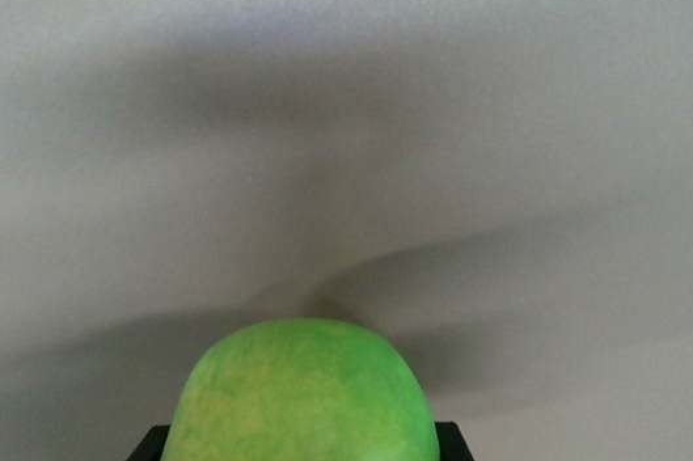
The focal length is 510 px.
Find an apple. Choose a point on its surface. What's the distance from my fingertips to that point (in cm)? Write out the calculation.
Where the fingertips would meet: pixel (305, 439), depth ≈ 16.4 cm
Apple: pixel (301, 455), depth ≈ 11.4 cm
Forward = object depth − fingertip depth = 11.4 − 16.4 = -5.0 cm
Right of the fingertips ≈ 0.3 cm
Down from the fingertips ≈ -1.4 cm
Distance = √(forward² + right² + down²) = √((-5.0)² + 0.3² + (-1.4)²) = 5.2 cm
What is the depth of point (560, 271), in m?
0.176
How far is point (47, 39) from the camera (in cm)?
14.1
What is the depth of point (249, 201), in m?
0.163
